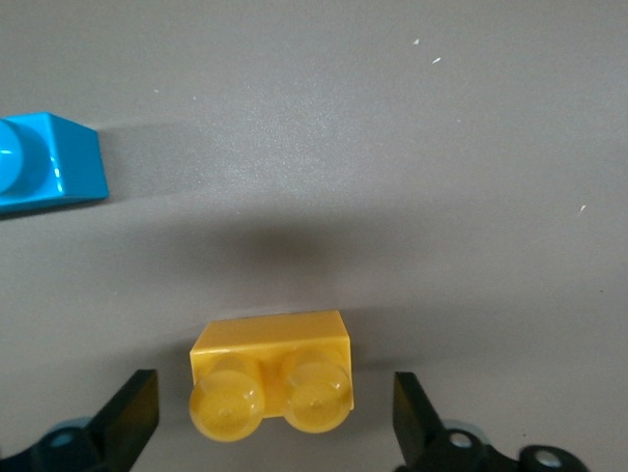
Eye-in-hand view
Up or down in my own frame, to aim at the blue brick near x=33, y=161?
up

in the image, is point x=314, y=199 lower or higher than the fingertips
higher

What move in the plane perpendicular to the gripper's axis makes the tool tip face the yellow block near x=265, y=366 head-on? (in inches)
left 0.2 inches and up 0.4 inches

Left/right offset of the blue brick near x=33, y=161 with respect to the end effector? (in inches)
left 3.2 inches

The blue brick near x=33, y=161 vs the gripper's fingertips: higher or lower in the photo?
higher

